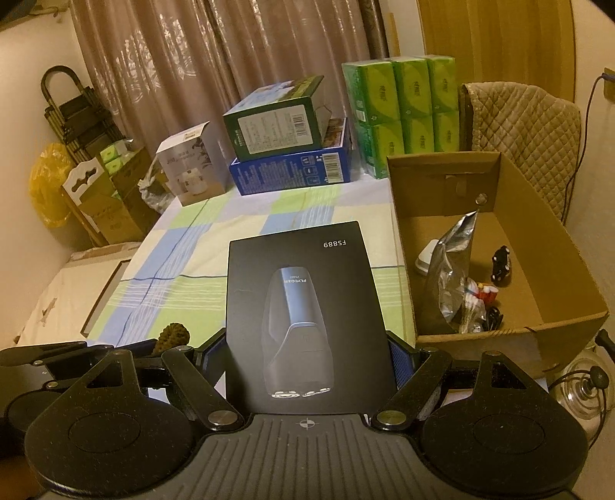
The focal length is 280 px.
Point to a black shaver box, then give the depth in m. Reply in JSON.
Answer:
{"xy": [304, 308], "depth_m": 0.128}

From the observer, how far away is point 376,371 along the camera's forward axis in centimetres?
11.0

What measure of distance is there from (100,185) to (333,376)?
155.9 cm

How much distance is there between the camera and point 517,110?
0.518 meters

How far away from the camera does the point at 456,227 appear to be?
304 mm

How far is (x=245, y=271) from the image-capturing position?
144 mm

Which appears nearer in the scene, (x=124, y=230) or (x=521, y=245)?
(x=521, y=245)

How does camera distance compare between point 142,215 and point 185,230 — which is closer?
point 185,230

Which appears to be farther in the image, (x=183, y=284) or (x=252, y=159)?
(x=252, y=159)

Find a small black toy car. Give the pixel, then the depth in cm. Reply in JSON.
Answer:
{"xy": [502, 264], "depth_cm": 35.6}

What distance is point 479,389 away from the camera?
62 mm

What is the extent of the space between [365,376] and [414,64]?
23.85 inches

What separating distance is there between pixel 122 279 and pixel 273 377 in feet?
2.100

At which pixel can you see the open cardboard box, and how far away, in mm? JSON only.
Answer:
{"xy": [538, 215], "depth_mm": 294}

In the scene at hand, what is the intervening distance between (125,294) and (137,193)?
0.909 meters

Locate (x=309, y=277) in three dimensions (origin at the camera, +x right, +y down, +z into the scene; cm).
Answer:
(0.1, 0.5, 13.7)

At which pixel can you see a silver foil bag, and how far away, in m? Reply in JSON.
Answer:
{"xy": [454, 269], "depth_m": 0.295}

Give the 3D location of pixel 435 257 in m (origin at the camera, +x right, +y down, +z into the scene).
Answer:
(0.144, -0.011, 0.300)

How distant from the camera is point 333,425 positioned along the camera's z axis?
0.183 feet

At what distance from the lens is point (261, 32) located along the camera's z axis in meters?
1.121

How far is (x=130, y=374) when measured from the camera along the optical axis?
0.220 ft
